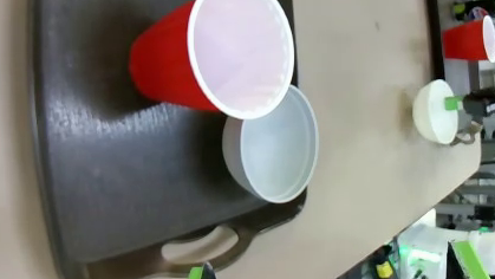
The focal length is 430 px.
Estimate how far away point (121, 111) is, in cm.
34.0
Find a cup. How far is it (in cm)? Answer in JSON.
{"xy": [220, 54], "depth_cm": 34.6}
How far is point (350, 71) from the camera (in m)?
0.626
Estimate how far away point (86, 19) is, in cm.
31.4
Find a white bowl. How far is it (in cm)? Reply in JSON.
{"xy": [272, 149], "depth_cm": 44.5}
